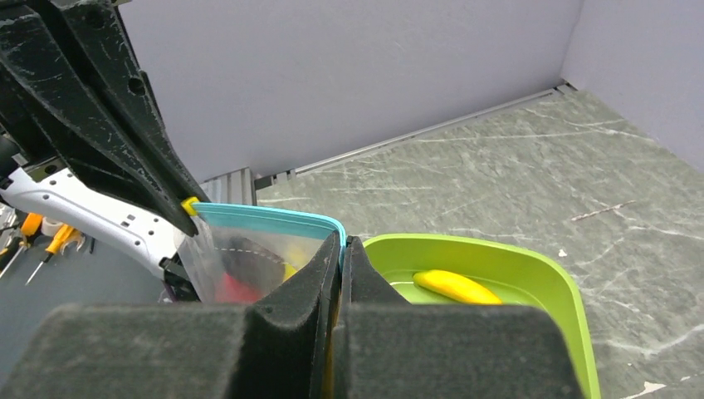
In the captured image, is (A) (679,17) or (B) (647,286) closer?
(B) (647,286)

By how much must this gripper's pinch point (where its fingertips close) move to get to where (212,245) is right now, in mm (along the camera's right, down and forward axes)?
(-76, 8, 52)

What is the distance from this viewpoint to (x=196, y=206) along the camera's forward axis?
0.636ft

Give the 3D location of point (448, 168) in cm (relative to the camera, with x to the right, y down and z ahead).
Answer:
(16.5, -5.4, 65.8)

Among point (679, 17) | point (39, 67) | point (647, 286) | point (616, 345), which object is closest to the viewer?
point (39, 67)

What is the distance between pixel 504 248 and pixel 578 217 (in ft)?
0.618

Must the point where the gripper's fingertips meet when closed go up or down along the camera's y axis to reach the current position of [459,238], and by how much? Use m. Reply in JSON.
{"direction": "down", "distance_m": 0.034}

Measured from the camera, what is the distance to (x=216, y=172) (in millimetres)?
738

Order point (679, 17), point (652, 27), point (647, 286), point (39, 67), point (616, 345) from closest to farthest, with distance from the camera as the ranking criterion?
point (39, 67) → point (616, 345) → point (647, 286) → point (679, 17) → point (652, 27)

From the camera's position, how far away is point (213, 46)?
0.575m

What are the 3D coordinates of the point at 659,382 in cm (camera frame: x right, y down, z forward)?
(33.1, 20.3, 39.2)

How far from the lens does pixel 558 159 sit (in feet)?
2.064

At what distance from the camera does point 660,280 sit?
46.3 centimetres

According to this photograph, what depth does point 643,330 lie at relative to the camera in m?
0.429

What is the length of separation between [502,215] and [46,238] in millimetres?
856

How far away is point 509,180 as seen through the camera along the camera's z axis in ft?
2.019

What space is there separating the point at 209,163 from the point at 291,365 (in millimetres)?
735

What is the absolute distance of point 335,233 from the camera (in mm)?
143

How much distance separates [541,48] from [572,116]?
0.159 metres

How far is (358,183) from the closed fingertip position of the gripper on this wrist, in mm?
527

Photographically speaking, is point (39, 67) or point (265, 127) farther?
point (265, 127)

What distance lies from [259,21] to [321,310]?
0.595 m

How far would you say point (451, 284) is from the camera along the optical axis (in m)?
0.471

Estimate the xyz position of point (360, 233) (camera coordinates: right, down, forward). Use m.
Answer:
(0.004, 0.060, 0.596)

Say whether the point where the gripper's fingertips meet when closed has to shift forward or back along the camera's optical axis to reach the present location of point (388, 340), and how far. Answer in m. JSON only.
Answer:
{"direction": "back", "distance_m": 0.117}

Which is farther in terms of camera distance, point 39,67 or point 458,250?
point 458,250

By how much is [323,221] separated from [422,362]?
0.124 meters
